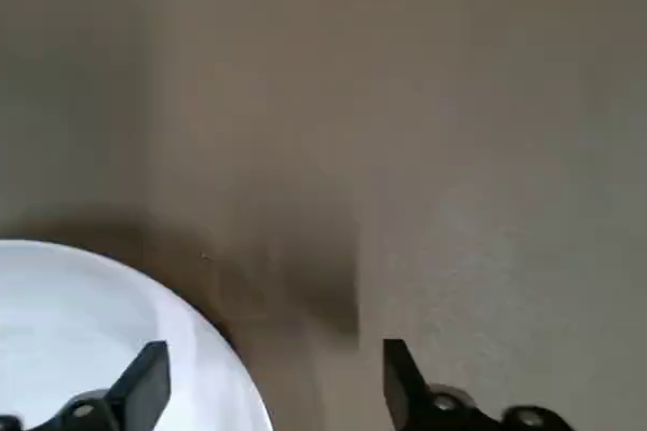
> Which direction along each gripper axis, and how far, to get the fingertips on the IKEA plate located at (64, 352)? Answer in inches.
left: 3.3; down: 0.2; forward: 0.2
